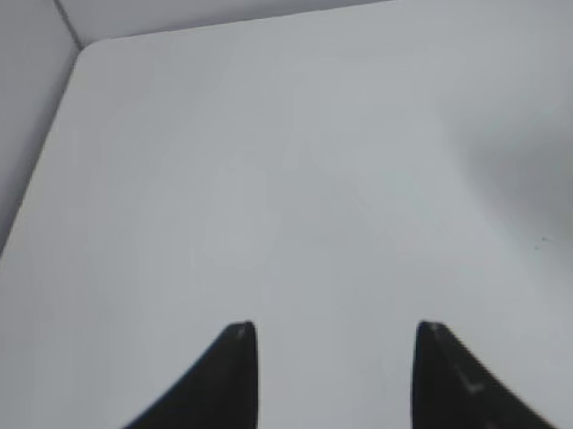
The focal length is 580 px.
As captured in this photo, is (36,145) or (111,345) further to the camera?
(36,145)

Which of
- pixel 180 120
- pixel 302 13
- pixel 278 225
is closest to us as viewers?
pixel 278 225

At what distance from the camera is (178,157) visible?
0.563 metres

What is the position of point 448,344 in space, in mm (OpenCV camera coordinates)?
(29, 23, 105)

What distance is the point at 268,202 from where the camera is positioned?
0.503 meters

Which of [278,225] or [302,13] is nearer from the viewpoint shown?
[278,225]

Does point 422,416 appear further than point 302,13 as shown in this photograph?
No

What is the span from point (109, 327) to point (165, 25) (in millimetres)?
436

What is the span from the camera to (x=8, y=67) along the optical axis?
0.602 m

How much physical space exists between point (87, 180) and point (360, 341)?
0.312 m

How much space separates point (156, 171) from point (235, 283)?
0.530 feet

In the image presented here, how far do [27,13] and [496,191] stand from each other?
51.9 cm

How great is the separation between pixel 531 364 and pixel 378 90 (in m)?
0.314

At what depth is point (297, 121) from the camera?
0.571 m

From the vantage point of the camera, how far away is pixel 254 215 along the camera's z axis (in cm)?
49.6

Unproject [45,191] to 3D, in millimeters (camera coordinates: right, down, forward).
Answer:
(-223, -21, 561)

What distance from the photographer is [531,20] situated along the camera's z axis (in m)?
0.621

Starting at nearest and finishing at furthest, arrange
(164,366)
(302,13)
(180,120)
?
(164,366)
(180,120)
(302,13)

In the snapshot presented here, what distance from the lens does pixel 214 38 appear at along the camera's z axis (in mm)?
701

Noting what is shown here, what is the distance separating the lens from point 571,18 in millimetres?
611

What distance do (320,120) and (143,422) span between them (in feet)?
1.646

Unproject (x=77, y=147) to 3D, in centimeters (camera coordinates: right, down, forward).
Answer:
(-20.7, -6.7, 59.9)

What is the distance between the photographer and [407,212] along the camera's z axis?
47.1 cm
